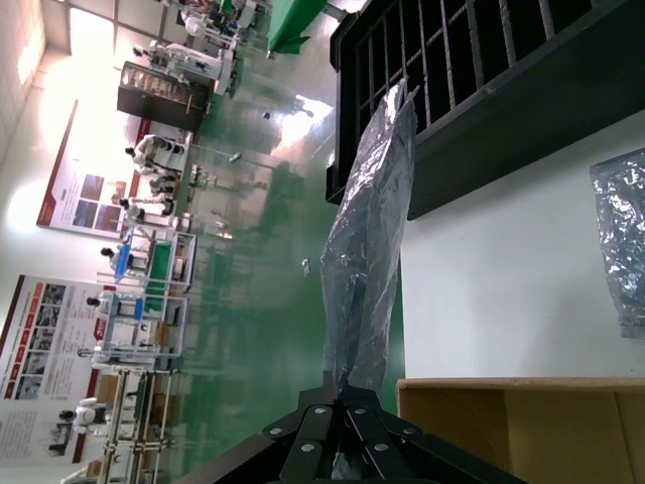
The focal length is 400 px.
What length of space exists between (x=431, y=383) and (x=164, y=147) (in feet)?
15.358

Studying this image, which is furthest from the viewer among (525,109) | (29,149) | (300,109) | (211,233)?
(29,149)

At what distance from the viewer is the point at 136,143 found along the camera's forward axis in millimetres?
7400

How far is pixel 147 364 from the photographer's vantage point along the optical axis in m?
6.081

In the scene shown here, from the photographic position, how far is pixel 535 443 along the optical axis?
1.363ft

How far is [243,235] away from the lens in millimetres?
4411

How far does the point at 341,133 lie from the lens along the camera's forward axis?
2.103ft

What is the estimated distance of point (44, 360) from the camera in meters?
6.176

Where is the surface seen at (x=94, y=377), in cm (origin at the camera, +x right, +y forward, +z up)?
(-367.4, 638.0, -223.8)

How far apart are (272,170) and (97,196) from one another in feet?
15.346

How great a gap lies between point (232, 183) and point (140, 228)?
2.124 m

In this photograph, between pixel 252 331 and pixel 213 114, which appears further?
pixel 213 114

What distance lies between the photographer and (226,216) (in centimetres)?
528.6

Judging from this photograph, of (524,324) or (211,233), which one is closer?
(524,324)

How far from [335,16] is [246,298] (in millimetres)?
2767

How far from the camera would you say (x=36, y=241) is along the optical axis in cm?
648.3

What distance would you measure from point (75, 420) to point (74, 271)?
7.712 feet

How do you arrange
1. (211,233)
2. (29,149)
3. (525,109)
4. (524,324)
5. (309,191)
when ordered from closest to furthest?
(525,109) → (524,324) → (309,191) → (211,233) → (29,149)

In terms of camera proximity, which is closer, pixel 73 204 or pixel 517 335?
pixel 517 335

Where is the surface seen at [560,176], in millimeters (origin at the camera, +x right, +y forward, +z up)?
(275, 448, 72)

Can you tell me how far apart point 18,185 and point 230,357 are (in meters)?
5.249

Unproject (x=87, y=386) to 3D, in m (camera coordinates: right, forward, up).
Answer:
(-3.754, 6.316, -2.364)

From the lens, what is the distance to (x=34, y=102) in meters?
6.868
